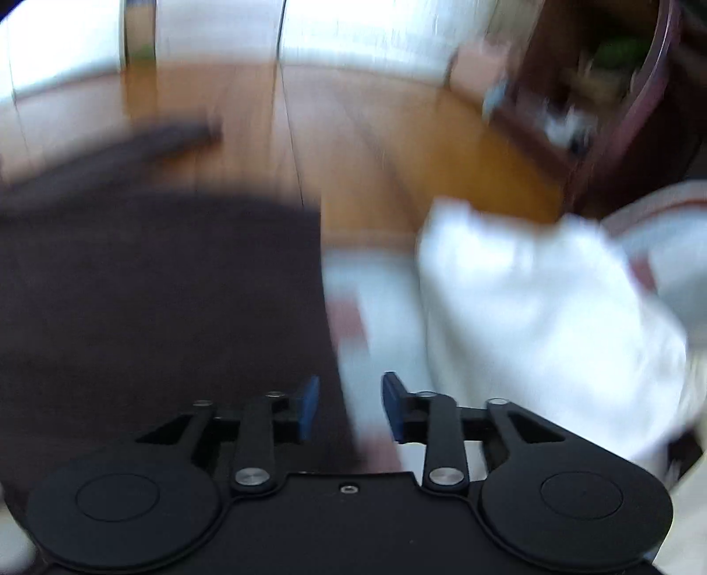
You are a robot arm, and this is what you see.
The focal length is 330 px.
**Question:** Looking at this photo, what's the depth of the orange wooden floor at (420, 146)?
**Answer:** 619 millimeters

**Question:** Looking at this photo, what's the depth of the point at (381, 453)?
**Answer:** 240 millimeters

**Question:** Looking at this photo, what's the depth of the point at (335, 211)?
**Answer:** 420 millimeters

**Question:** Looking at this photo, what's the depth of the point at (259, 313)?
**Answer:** 290 millimeters

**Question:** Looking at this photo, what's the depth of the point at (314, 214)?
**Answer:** 386 millimeters

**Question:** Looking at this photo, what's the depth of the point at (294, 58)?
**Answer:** 989 millimeters

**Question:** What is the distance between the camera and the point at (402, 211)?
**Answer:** 449 millimeters

